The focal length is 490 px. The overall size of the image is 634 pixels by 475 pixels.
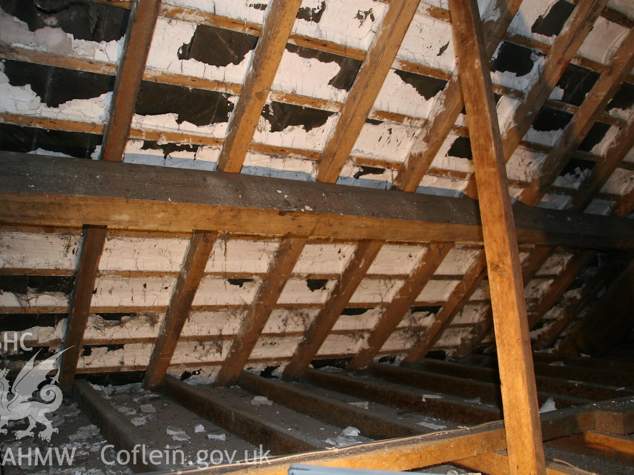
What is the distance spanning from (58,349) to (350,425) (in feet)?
6.86

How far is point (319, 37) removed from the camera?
8.24 ft

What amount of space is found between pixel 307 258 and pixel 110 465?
69.8 inches

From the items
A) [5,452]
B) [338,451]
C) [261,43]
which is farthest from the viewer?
[5,452]

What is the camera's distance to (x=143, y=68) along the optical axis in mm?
2331

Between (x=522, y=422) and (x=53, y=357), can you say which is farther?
(x=53, y=357)

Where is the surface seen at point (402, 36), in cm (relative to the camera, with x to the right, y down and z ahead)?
(44, -103, 254)

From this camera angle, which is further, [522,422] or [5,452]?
[5,452]

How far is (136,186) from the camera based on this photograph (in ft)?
7.62

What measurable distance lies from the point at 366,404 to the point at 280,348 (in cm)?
87

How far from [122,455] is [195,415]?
1.01m

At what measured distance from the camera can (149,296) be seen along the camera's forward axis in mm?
3440

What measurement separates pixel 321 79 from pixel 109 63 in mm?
1056

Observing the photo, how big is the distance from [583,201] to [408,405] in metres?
2.11

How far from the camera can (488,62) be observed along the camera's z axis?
226 cm

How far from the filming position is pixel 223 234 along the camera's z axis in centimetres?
327

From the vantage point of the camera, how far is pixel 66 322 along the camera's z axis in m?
3.35

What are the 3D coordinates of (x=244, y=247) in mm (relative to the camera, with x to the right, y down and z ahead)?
(-497, 70, 3386)

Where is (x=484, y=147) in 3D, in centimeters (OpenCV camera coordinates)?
(73, -39, 215)

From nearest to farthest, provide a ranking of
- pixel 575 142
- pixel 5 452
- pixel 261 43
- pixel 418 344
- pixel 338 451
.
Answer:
pixel 338 451
pixel 261 43
pixel 5 452
pixel 575 142
pixel 418 344

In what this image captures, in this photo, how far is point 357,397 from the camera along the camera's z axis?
4.06 meters

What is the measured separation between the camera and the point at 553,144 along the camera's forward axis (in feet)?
11.6

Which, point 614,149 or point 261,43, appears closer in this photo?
point 261,43
